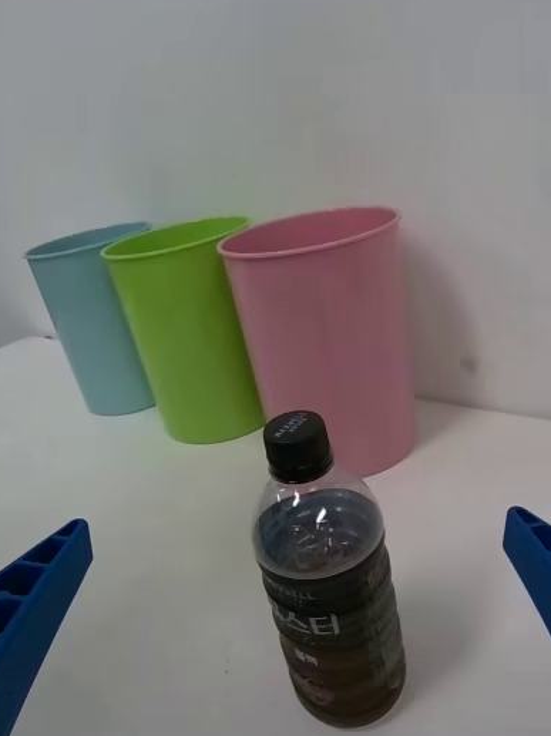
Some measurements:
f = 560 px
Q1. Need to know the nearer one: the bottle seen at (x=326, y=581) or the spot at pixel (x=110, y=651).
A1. the bottle seen at (x=326, y=581)

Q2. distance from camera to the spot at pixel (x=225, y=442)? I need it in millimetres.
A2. 617 millimetres

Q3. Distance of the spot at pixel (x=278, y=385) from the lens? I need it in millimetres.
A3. 489 millimetres

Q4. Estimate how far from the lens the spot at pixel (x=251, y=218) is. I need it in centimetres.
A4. 65.7 centimetres

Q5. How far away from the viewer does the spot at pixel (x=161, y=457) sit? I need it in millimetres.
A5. 617 millimetres

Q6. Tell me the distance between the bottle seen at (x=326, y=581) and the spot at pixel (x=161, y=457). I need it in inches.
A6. 15.2 inches

